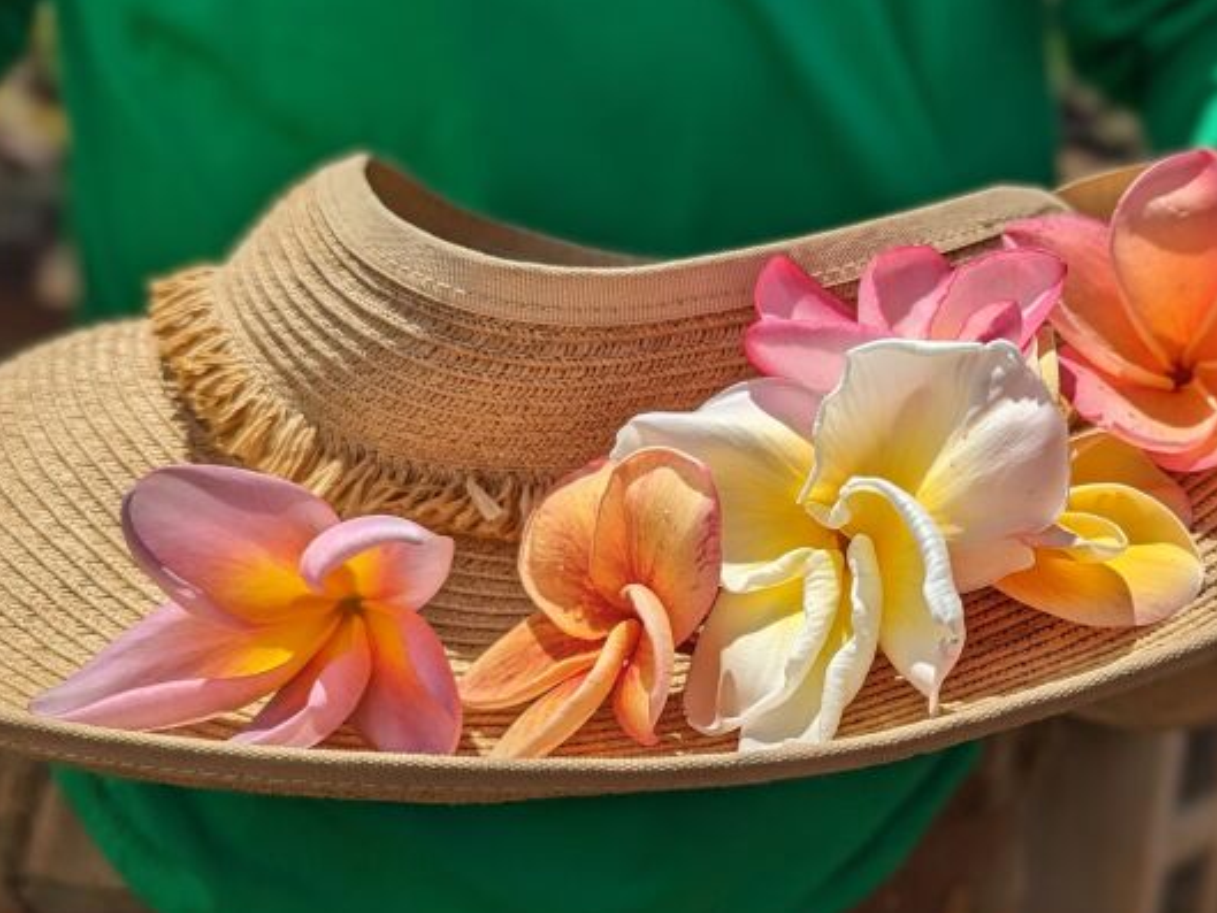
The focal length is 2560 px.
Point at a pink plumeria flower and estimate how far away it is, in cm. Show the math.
Position in the image: (274, 622)
Edges: (35, 700), (440, 645)
Size in the image = √((440 − 35)² + (700 − 645)²) = 409 px
Actual size ≈ 7.0 cm
Distance = focal length × actual size / size in the image = 2560 × 7.0 / 409 = 43.8 cm
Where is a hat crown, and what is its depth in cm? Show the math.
Position in the image: (470, 336)
Edges: (173, 371), (1057, 205)
Size in the image = √((1057 − 173)² + (371 − 205)²) = 899 px
Actual size ≈ 16.6 cm
Distance = focal length × actual size / size in the image = 2560 × 16.6 / 899 = 47.3 cm
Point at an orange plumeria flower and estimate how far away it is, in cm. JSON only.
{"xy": [1213, 316], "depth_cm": 48.4}
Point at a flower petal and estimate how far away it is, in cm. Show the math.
Position in the image: (180, 672)
Edges: (31, 707), (330, 633)
Size in the image = √((330 − 31)² + (707 − 633)²) = 308 px
Actual size ≈ 5.2 cm
Distance = focal length × actual size / size in the image = 2560 × 5.2 / 308 = 43.2 cm
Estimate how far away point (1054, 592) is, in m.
0.453
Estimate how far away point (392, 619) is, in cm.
44.1
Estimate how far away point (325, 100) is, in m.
0.579
